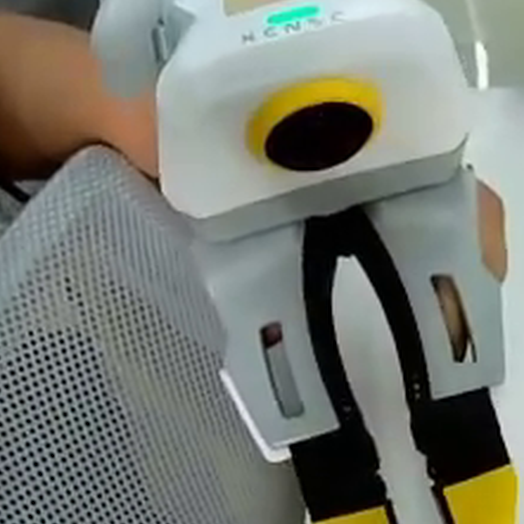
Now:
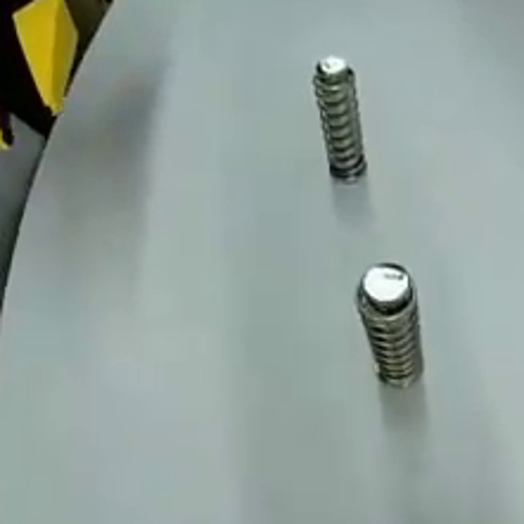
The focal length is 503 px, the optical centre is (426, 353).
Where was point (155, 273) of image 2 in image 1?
out of view
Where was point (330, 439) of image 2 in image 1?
out of view
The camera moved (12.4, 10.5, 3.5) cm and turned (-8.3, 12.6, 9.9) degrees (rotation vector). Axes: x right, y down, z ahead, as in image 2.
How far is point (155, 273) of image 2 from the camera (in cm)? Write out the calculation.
Match in image 1: out of view, so can't triangulate
Estimated depth ≈ 18.9 cm
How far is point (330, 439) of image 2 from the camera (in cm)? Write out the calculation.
Match in image 1: out of view, so can't triangulate
Estimated depth ≈ 16.2 cm
